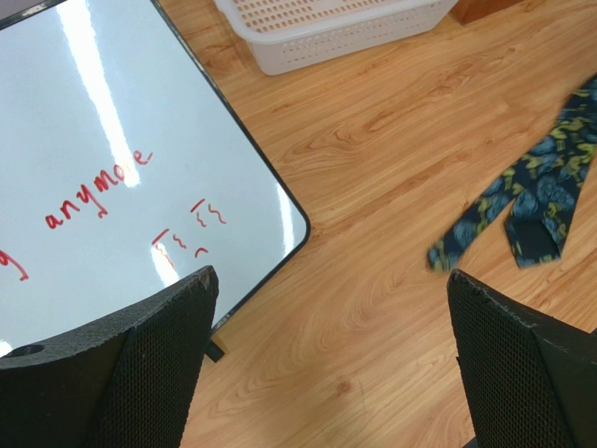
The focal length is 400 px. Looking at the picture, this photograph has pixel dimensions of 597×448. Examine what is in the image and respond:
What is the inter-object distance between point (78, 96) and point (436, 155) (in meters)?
0.401

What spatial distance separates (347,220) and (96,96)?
282mm

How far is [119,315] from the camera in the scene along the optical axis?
101 millimetres

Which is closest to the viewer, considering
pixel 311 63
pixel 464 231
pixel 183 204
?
pixel 183 204

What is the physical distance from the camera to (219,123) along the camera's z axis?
1.307ft

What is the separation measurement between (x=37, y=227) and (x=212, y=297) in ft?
0.842

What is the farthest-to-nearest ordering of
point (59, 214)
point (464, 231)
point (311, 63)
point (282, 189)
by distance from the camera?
point (311, 63) > point (464, 231) > point (282, 189) > point (59, 214)

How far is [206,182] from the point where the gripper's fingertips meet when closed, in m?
0.272

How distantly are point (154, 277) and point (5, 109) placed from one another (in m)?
0.171

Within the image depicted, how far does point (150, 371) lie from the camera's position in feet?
0.323

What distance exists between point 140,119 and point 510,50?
54.8 centimetres

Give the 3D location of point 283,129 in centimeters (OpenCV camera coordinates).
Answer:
(-1.9, -12.2, 52.4)

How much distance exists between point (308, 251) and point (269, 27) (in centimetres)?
33.2

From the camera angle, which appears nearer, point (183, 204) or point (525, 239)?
point (183, 204)

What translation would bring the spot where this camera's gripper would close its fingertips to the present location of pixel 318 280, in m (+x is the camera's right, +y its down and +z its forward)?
(0.011, 0.043, 0.305)

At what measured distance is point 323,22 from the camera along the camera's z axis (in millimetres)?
473

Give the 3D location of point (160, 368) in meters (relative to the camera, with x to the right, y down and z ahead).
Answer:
(-0.034, 0.036, 0.104)

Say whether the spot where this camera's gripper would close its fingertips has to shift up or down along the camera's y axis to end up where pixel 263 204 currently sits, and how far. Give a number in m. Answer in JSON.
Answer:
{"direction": "up", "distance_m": 0.041}

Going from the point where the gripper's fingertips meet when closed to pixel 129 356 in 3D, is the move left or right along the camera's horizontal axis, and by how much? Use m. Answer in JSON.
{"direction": "left", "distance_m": 0.048}

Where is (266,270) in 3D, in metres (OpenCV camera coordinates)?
(-0.033, 0.049, 0.427)

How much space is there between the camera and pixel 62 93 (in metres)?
0.338

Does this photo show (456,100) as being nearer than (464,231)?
No

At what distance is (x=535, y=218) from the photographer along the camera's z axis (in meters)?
0.491

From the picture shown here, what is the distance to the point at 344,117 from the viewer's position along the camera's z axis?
1.753ft

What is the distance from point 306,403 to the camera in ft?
1.332

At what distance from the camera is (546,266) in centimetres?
46.9

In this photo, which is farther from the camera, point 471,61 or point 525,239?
point 471,61
